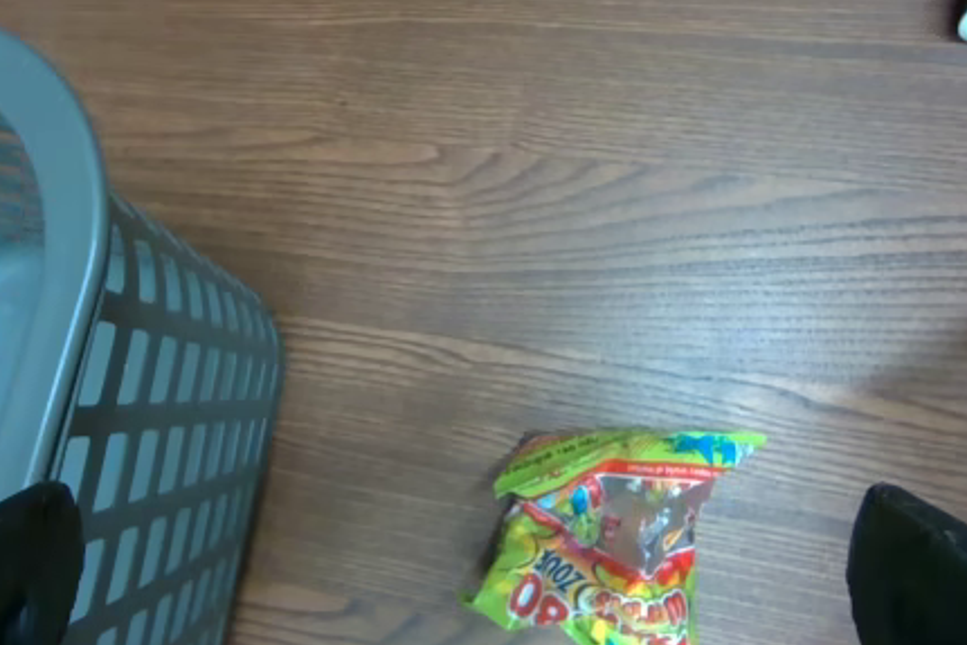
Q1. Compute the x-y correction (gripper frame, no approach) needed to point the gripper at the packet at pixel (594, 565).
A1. 7.4 cm to the right / 23.9 cm down

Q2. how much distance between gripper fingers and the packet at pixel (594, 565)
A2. 32.4 cm

